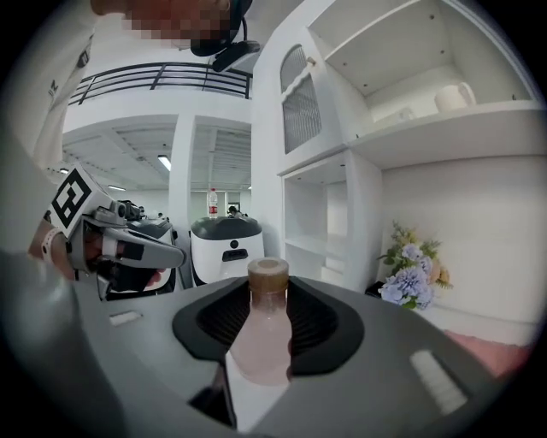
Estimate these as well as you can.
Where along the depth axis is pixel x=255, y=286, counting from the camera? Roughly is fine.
Around 4 inches
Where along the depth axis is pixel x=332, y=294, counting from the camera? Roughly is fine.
Around 3 inches
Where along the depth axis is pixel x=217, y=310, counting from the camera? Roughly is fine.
Around 3 inches
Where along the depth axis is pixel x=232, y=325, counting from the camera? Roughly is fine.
Around 3 inches
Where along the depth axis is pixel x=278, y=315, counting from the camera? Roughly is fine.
Around 4 inches
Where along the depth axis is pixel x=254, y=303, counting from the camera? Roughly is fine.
Around 4 inches
